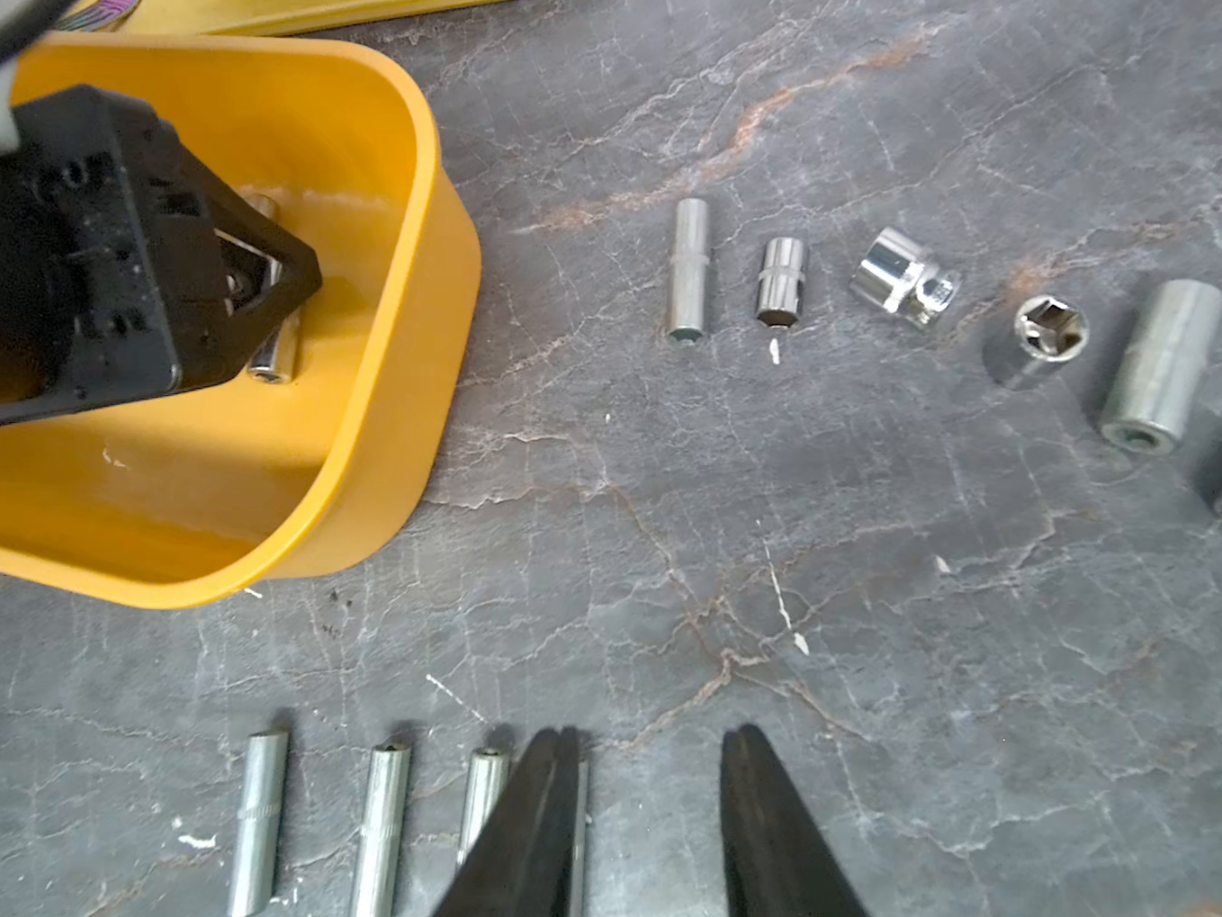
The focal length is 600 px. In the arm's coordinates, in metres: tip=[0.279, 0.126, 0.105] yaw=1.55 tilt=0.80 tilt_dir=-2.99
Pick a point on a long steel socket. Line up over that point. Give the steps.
Long steel socket: at (1153, 390)
Where the gripper would land: (705, 696)
Offset right in the picture ~ 0.132 m
Offset up in the picture ~ 0.080 m
Picture right, in the arm's axes = (cos(yaw), sin(yaw)) = (cos(1.55), sin(1.55)) = (0.021, 1.000)
Picture up, in the arm's axes = (-sin(yaw), cos(yaw)) = (-1.000, 0.021)
Move = offset right * picture right + offset up * picture up = 0.132 * (0.021, 1.000) + 0.080 * (-1.000, 0.021) = (-0.077, 0.134) m
New position = tip + move = (0.279, 0.126) + (-0.077, 0.134) = (0.202, 0.260) m
Length of the move = sqrt((-0.077)**2 + 0.134**2) = 0.155 m
Already lined up (within 0.02 m)? 0.155 >= 0.02, so no
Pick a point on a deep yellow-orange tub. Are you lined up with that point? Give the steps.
Deep yellow-orange tub: at (157, 502)
Where the gripper would land: (705, 696)
Offset right in the picture ~ -0.206 m
Offset up in the picture ~ 0.060 m
Picture right, in the arm's axes = (cos(yaw), sin(yaw)) = (cos(1.55), sin(1.55)) = (0.021, 1.000)
Picture up, in the arm's axes = (-sin(yaw), cos(yaw)) = (-1.000, 0.021)
Move = offset right * picture right + offset up * picture up = -0.206 * (0.021, 1.000) + 0.060 * (-1.000, 0.021) = (-0.064, -0.205) m
New position = tip + move = (0.279, 0.126) + (-0.064, -0.205) = (0.215, -0.079) m
Length of the move = sqrt((-0.064)**2 + (-0.205)**2) = 0.215 m
Lined up (within 0.02 m)? 0.215 >= 0.02, so no
